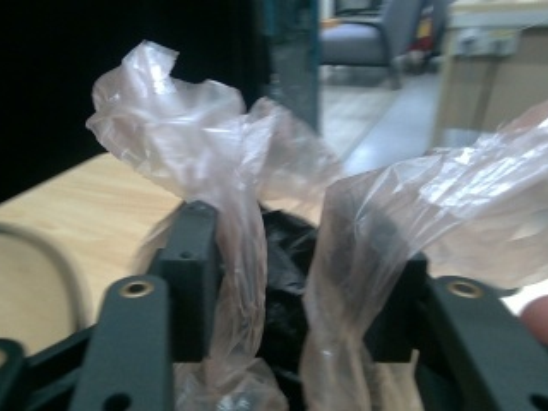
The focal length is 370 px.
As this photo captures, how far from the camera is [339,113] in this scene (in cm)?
262.7

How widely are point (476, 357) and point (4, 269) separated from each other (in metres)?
0.425

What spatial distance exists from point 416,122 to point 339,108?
561 millimetres

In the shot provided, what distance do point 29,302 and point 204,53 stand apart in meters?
1.136

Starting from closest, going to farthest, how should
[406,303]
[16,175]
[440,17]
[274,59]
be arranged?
[406,303] → [16,175] → [274,59] → [440,17]

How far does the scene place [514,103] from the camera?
4.247 ft

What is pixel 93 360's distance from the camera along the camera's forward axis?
0.170ft

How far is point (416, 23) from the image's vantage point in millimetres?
3165

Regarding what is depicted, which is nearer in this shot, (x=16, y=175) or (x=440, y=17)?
(x=16, y=175)

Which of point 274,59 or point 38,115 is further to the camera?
point 274,59

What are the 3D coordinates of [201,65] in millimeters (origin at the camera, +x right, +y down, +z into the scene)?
(-257, -491, 1292)

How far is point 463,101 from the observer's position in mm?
1365

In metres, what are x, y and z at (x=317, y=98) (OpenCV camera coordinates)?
(0.217, -0.542, 1.901)

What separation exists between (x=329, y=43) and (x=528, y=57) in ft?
6.571

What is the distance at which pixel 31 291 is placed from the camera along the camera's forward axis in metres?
0.323

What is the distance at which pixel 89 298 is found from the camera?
12.32 inches

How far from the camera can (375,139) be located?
7.257ft
